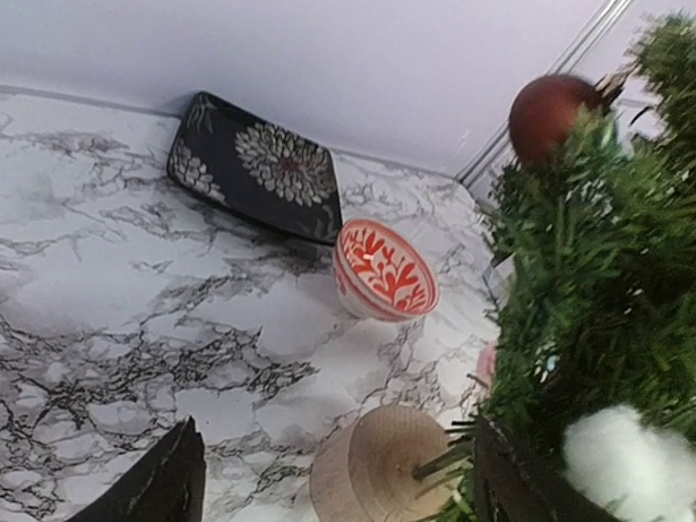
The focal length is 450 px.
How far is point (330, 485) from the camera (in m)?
0.247
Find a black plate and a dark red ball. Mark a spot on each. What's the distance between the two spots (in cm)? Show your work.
Black plate: pixel (241, 162), depth ≈ 48.3 cm
Dark red ball: pixel (546, 106), depth ≈ 15.8 cm
Difference across the image ≈ 18.6 cm
Depth difference = 48.3 − 15.8 = 32.5 cm
Total distance = √(difference across the image² + depth difference²) = √(18.6² + 32.5²) = 37.4 cm
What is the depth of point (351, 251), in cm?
44.6
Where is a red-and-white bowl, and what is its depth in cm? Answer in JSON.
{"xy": [365, 251], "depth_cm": 45.8}
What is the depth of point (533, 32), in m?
0.696
